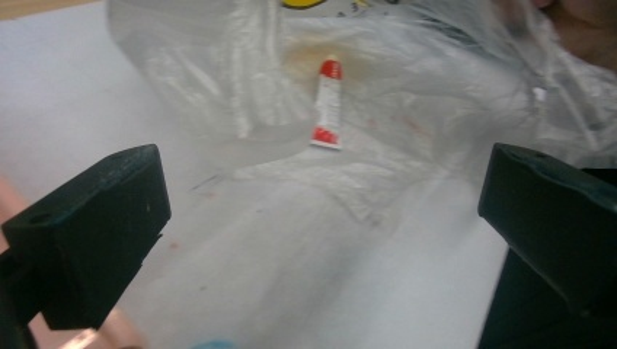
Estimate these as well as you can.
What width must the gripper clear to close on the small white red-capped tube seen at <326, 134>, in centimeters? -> 2.3
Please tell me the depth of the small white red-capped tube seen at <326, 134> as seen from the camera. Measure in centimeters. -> 28.3
